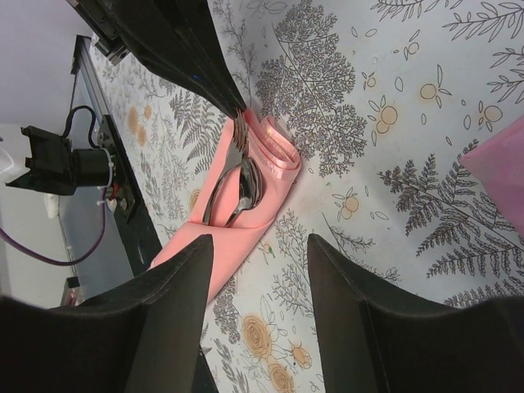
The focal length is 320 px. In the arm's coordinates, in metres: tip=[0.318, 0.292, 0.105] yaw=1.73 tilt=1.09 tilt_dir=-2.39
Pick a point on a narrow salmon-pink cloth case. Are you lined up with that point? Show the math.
Narrow salmon-pink cloth case: at (277, 159)
Where the gripper would land if it went straight down: (361, 224)
Gap right in the picture ≈ -0.056 m
Gap up in the picture ≈ 0.044 m
Picture right, in the arm's axes = (cos(yaw), sin(yaw)) = (cos(1.73), sin(1.73)) = (-0.159, 0.987)
Picture up, in the arm's axes = (-sin(yaw), cos(yaw)) = (-0.987, -0.159)
Move = gap right × picture right + gap up × picture up = -0.056 × (-0.159, 0.987) + 0.044 × (-0.987, -0.159) = (-0.035, -0.062) m
New position = tip + move = (0.318, 0.292) + (-0.035, -0.062) = (0.283, 0.230) m
Distance to move = √((-0.035)² + (-0.062)²) = 0.071 m
Lined up (within 0.02 m)? 0.071 ≥ 0.02, so no
